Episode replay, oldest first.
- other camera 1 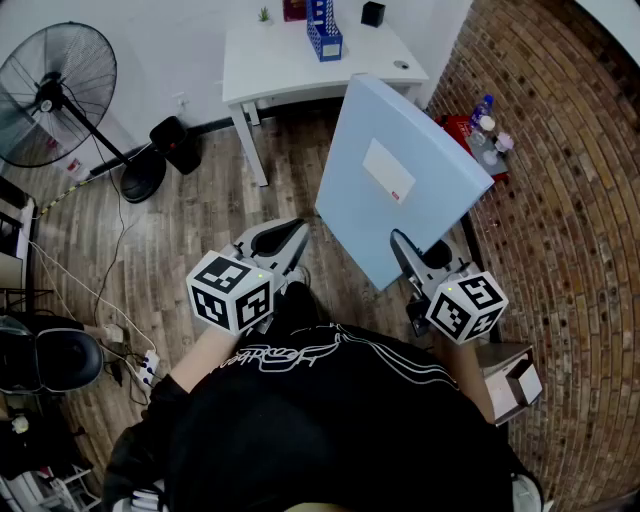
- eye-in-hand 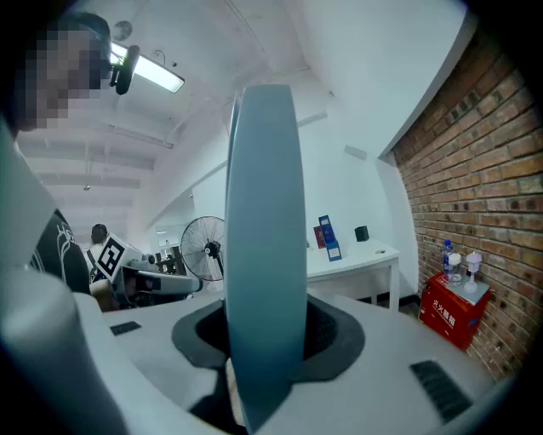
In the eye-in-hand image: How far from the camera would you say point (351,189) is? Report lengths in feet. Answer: 3.6 feet
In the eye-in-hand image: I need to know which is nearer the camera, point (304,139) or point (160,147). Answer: Point (304,139)
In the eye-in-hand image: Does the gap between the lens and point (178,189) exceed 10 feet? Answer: Nope
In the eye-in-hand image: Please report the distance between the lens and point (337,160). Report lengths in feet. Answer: 3.7 feet
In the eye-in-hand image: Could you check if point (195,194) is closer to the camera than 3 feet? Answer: Nope
